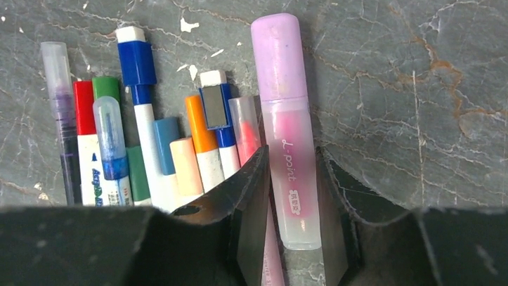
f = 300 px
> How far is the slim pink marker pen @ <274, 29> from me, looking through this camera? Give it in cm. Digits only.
14.2
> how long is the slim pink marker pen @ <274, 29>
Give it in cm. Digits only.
11.8
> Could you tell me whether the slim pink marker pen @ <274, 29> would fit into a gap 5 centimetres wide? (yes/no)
yes
